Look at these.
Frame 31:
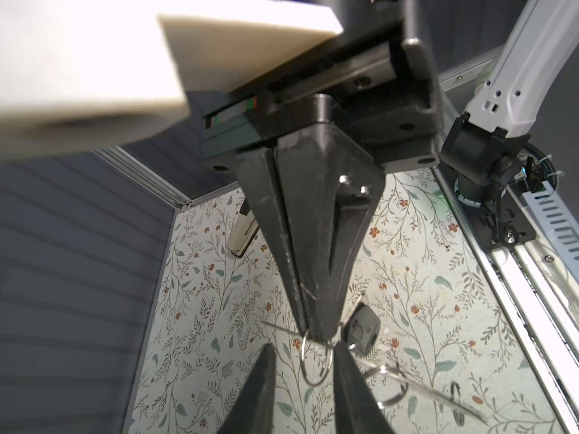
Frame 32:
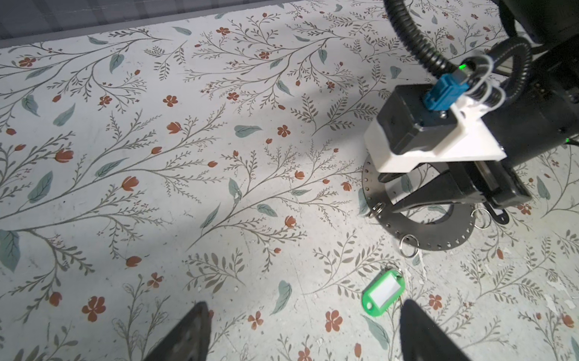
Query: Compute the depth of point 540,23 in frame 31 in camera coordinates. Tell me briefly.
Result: Close to 222 millimeters.
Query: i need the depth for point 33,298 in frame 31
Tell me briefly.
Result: Point 33,298 in frame 31 sits about 477 millimeters away.
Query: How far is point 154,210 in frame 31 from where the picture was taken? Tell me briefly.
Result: Close to 773 millimeters.
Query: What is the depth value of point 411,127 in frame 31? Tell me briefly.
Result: The camera is 96 millimeters from point 411,127 in frame 31.
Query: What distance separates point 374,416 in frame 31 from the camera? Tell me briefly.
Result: I'd estimate 61 millimeters.
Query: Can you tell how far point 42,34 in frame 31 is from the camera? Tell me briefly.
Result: The depth is 37 millimeters.
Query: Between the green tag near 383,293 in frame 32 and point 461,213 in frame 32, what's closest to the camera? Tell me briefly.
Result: The green tag near 383,293 in frame 32 is closest.
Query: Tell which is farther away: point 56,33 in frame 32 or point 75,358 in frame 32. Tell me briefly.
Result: Farther: point 56,33 in frame 32
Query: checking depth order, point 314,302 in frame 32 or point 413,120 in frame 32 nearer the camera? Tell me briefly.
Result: Point 413,120 in frame 32 is closer to the camera.
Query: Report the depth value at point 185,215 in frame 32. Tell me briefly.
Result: About 257 millimeters from the camera.
